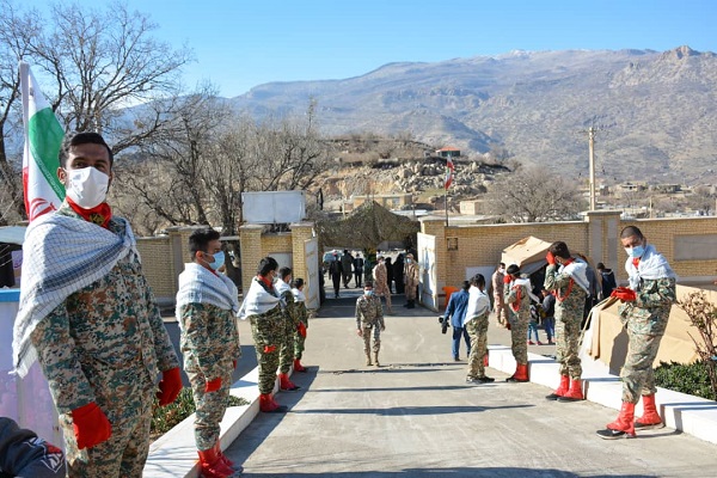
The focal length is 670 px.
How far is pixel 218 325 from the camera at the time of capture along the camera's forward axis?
5.18 m

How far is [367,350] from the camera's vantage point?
1359 cm

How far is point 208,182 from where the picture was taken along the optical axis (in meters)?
27.7

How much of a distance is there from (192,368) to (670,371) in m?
5.66

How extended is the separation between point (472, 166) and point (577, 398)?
71.5 m

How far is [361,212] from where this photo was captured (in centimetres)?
2291

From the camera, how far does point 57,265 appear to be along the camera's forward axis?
3.06 meters

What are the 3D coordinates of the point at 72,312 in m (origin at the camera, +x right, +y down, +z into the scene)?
(-1.34, 0.35, 3.16)

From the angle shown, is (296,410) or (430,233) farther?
(430,233)

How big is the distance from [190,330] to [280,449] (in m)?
1.47

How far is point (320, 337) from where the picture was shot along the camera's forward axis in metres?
17.5

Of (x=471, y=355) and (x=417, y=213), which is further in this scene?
(x=417, y=213)

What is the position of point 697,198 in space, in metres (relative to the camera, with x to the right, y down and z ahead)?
(33.13, -3.92, 65.88)

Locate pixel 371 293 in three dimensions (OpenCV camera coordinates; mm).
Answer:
(241, 1043, 12914)

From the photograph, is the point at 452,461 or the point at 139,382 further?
the point at 452,461

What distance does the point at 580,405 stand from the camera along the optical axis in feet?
25.2

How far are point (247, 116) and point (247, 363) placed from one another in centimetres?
2251

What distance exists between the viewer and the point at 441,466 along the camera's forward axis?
515 cm

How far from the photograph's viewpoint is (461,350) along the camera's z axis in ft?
51.1

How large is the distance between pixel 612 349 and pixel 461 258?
1139cm

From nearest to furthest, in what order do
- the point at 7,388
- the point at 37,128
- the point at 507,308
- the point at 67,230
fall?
the point at 67,230 → the point at 7,388 → the point at 37,128 → the point at 507,308

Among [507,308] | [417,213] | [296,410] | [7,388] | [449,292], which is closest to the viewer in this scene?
[7,388]

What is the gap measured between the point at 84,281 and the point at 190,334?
2.06 metres
